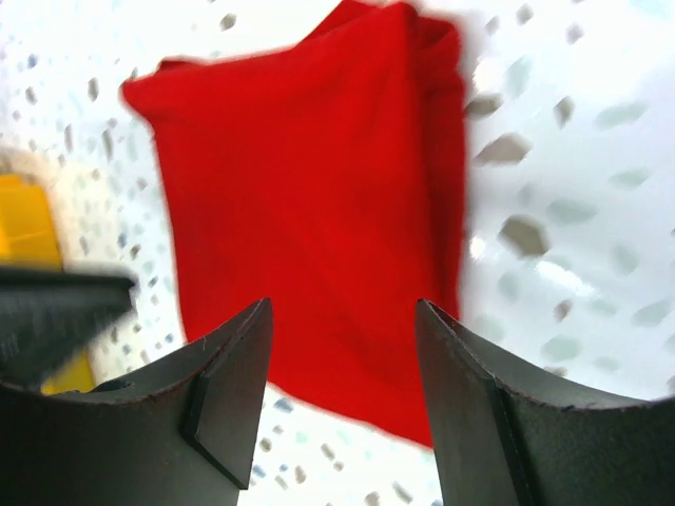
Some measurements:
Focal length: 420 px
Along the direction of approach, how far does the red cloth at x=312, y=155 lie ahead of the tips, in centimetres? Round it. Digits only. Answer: 9
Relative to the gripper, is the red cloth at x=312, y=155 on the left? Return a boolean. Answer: True
